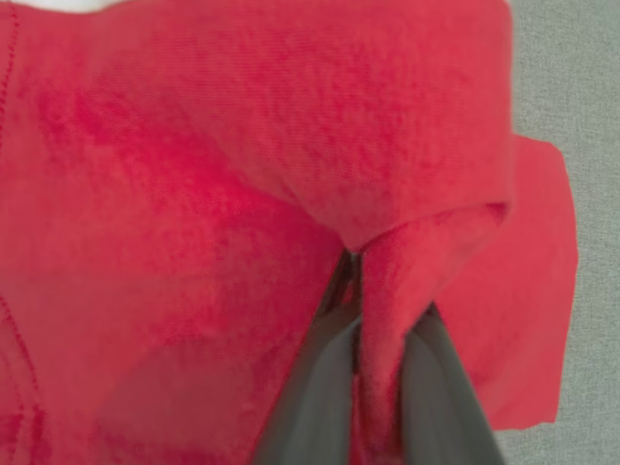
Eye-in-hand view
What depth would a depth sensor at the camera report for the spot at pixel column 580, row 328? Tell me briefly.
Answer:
Close to 216 millimetres.
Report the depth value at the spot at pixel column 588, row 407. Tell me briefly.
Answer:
222 millimetres, roughly.
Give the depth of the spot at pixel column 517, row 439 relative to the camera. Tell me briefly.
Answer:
Looks like 212 millimetres.
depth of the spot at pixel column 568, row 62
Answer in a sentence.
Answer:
I'd estimate 195 millimetres.
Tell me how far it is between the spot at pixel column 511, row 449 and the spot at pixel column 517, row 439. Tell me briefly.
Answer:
About 6 millimetres, straight-line.
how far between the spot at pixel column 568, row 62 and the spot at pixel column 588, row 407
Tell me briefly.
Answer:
193 millimetres
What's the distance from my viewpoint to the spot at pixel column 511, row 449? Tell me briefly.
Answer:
Depth: 210 millimetres.
